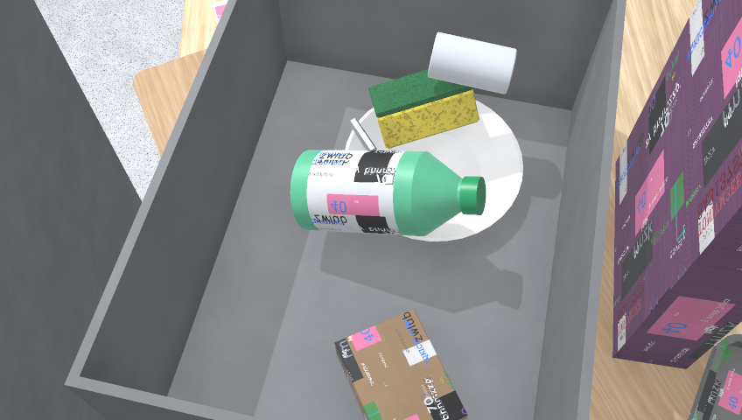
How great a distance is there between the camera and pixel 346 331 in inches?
25.23

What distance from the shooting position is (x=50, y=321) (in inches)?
42.06

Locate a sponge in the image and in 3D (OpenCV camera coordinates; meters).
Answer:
(421,108), at (0.043, -0.087, 0.659)

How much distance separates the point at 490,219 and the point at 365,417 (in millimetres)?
199

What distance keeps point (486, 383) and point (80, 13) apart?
5.552 ft

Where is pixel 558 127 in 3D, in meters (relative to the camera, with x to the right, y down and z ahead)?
(0.180, -0.079, 0.739)

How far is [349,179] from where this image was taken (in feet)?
1.98

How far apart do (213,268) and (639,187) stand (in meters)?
0.36

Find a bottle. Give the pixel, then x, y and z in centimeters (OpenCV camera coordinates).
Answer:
(380, 192), at (0.7, -1.4, 59.3)

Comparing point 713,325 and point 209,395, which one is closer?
point 713,325

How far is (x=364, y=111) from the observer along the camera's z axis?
0.75 m

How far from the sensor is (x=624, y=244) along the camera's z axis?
0.65 meters

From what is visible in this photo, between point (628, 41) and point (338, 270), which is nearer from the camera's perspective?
point (338, 270)

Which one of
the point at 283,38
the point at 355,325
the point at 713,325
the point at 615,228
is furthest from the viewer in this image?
the point at 283,38

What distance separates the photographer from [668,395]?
2.023 feet

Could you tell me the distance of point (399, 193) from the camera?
58.7 centimetres

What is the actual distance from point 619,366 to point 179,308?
0.36 metres

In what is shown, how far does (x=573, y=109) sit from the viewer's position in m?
0.73

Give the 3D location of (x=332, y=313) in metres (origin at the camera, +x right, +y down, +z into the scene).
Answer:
(-0.033, 0.087, 0.648)
